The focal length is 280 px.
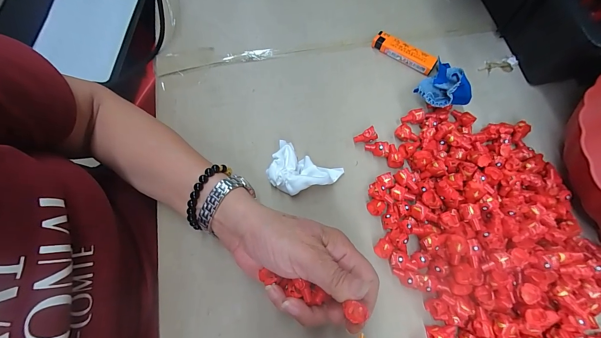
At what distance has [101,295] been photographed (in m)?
0.216

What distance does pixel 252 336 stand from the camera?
0.262 metres

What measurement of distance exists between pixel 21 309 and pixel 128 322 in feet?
0.299

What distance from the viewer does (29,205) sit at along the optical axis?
0.177m

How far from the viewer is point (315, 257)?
20.6cm

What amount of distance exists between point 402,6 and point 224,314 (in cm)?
45.9

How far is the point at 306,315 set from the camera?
21.9 cm

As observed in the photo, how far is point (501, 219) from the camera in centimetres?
26.0

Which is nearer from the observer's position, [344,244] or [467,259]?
[344,244]

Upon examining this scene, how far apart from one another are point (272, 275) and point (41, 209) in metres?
0.167

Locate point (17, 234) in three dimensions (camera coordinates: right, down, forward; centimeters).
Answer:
(-17.3, 4.0, 17.0)

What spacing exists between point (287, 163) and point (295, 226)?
0.274 ft

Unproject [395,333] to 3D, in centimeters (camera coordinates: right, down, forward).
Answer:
(9.0, 15.6, 26.2)

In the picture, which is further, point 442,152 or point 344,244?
point 442,152

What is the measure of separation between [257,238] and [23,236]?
14.6cm

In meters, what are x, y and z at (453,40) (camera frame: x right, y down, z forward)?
(0.203, -0.170, 0.368)

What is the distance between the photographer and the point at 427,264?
0.271 meters

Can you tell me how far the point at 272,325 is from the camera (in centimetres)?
26.6

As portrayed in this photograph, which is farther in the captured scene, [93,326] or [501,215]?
[501,215]

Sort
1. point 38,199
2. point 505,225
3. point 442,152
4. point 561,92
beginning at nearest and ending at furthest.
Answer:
point 38,199, point 505,225, point 442,152, point 561,92

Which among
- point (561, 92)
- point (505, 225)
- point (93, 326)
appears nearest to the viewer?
point (93, 326)

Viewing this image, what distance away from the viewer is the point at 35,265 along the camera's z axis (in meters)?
0.176

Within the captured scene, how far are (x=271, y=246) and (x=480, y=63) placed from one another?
13.75 inches
